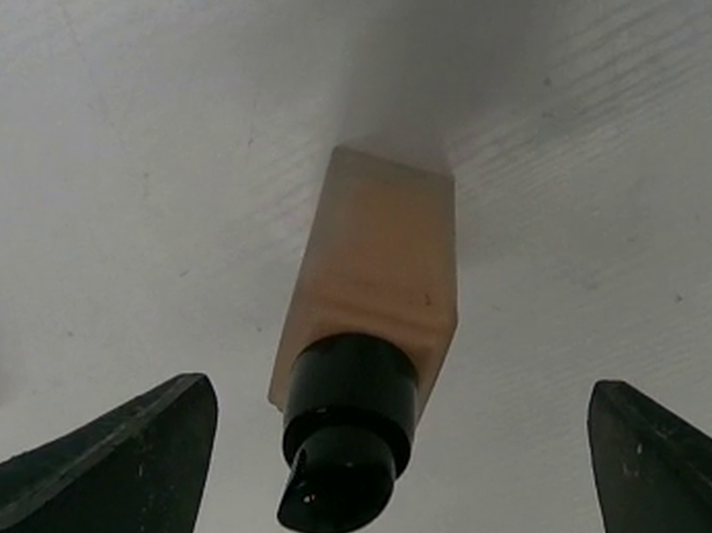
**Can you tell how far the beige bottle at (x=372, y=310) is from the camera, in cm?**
About 14.6 cm.

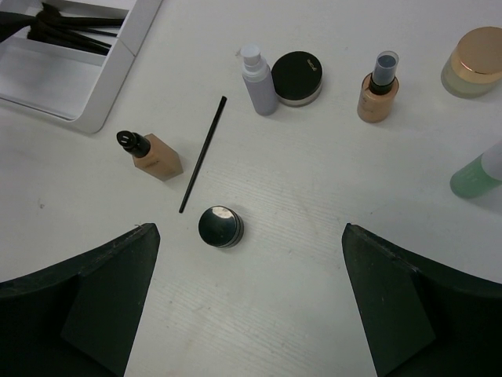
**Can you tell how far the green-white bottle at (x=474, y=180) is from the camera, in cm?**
About 27.6 cm.

